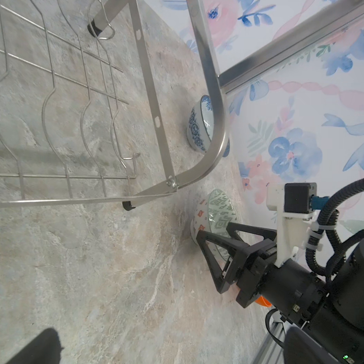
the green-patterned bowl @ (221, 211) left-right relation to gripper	Right
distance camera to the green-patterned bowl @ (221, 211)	44cm
